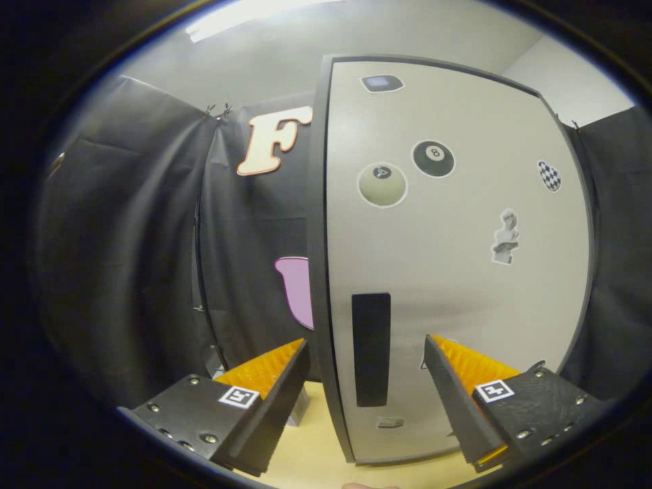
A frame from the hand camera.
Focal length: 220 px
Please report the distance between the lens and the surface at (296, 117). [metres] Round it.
around 0.29m
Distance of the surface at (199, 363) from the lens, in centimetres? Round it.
around 31cm
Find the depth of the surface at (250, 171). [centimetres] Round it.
around 30cm
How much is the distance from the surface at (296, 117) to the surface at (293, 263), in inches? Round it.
around 10in
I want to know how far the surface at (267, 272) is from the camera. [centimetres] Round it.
around 30cm
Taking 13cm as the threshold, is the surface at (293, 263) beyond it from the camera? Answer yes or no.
yes
